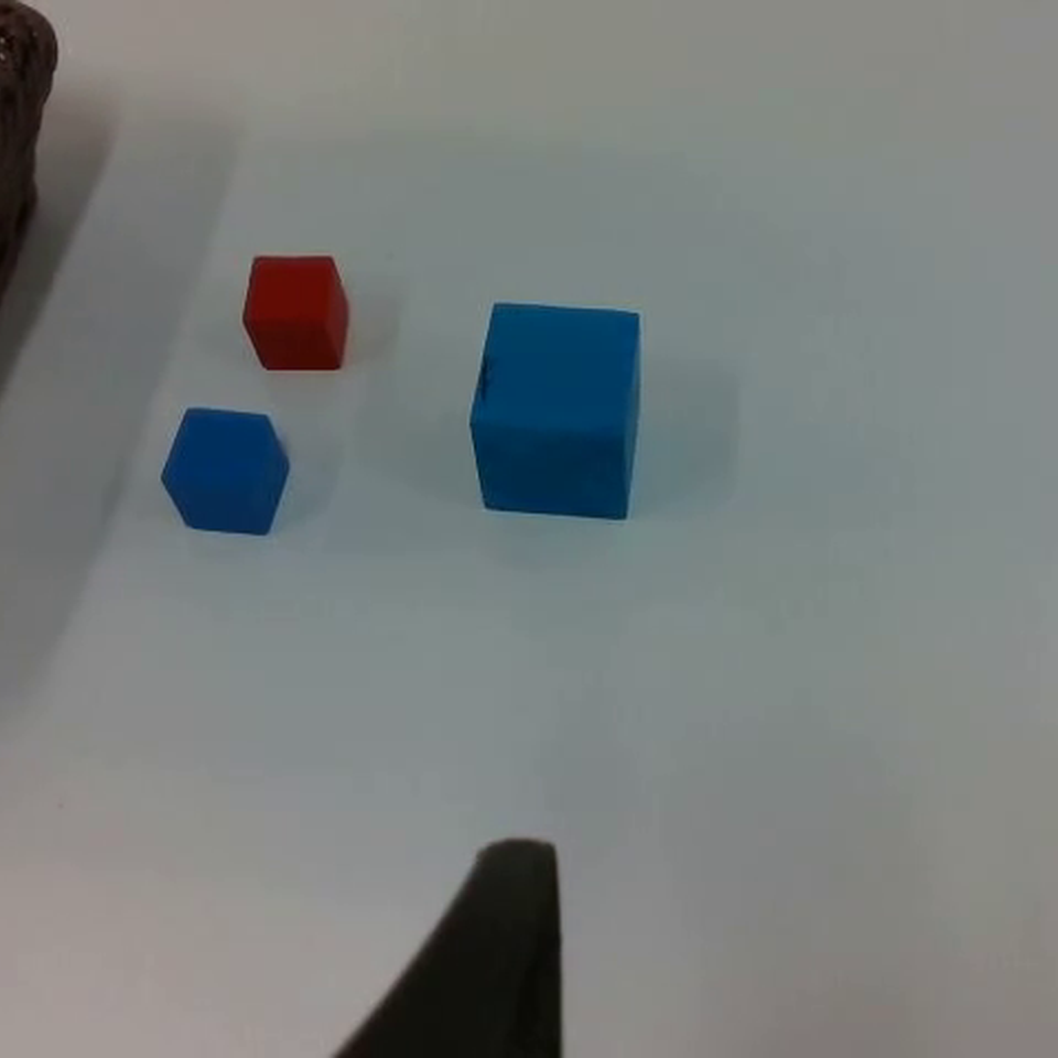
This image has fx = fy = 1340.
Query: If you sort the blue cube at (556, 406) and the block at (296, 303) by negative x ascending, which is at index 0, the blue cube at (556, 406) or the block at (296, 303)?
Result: The blue cube.
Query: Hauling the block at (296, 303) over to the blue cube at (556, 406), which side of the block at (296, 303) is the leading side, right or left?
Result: Right.
